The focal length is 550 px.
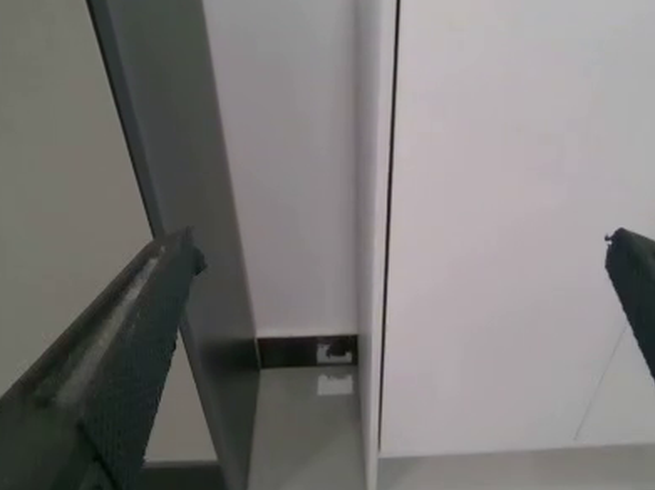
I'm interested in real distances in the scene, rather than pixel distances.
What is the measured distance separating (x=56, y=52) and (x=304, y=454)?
0.585 m

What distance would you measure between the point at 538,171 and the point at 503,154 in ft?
0.104

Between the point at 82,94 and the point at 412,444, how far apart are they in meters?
0.471

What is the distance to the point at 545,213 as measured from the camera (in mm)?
413

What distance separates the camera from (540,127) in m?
0.369

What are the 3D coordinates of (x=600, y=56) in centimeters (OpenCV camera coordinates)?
(17.4, -12.0, 34.0)

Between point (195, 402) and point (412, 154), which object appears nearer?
point (412, 154)

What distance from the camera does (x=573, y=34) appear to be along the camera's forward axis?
33.2 cm

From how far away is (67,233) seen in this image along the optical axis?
42.0 cm

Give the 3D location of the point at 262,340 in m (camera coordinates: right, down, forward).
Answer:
(-0.094, 0.140, 0.804)

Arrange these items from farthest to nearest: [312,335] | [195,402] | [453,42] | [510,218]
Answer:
[312,335], [195,402], [510,218], [453,42]

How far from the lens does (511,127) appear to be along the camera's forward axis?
0.370 meters

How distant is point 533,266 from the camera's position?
444 millimetres

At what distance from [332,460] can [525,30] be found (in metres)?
0.600

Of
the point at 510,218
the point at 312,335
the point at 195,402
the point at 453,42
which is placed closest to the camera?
the point at 453,42

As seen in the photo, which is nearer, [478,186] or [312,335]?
[478,186]

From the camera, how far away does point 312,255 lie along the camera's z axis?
0.716m

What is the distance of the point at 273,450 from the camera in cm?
75.1

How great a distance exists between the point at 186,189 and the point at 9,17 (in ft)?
0.595

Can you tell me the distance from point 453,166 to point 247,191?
32.5 centimetres

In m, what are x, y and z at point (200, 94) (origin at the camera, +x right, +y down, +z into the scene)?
(-0.116, -0.138, 0.516)

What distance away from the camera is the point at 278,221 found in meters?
0.683

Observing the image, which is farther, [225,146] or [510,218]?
[225,146]
